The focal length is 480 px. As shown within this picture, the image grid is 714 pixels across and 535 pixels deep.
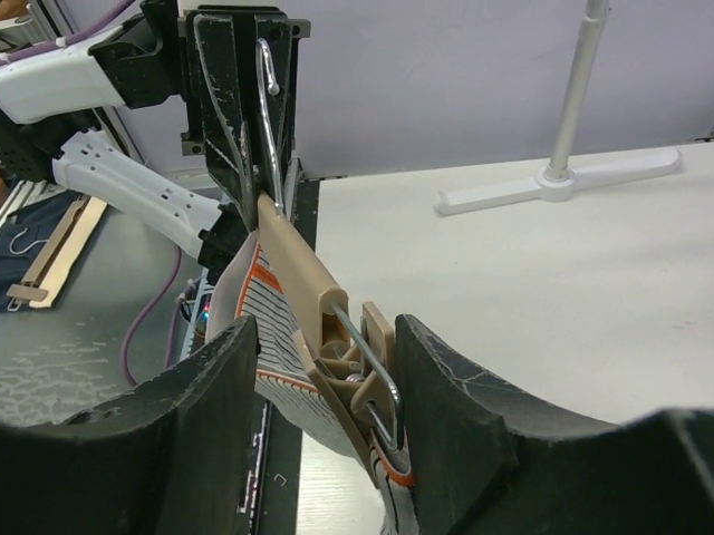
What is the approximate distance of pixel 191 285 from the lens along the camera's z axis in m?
0.710

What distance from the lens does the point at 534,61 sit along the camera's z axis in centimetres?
75.2

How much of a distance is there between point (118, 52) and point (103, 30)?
5.7cm

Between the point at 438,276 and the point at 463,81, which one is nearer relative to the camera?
the point at 438,276

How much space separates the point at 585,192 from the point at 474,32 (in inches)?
11.38

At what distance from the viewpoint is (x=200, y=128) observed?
31.8 cm

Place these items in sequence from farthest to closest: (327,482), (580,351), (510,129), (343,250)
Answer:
(510,129) → (343,250) → (580,351) → (327,482)

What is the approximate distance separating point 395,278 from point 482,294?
0.389ft

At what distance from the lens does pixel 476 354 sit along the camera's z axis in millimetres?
590

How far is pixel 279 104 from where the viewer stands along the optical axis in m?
0.288

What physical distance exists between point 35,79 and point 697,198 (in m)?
0.840

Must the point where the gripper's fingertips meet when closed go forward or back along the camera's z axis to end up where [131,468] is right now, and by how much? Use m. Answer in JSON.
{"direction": "back", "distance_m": 0.098}

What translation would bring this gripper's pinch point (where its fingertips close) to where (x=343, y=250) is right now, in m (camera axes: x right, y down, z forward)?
(-0.012, -0.043, 0.578)

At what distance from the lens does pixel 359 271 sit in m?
0.695

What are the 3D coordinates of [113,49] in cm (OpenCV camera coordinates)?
(-19.6, -17.5, 37.5)

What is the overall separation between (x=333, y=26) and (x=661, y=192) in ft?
1.768

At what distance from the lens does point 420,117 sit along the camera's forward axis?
0.822m

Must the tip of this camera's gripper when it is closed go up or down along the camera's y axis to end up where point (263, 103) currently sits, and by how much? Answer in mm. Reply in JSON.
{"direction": "up", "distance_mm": 115}

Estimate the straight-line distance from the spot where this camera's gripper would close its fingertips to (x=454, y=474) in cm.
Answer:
7.9

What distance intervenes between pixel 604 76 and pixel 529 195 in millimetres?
230

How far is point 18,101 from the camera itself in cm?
46.7

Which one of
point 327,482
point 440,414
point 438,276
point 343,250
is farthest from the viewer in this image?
point 343,250

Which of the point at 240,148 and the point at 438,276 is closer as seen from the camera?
the point at 240,148

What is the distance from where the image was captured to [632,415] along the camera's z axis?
0.524 metres

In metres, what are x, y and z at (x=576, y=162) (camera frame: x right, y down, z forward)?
(0.349, -0.168, 0.787)

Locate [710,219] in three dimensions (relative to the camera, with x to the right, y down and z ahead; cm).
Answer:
(48.3, -6.6, 68.3)

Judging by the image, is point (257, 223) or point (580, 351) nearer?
point (257, 223)
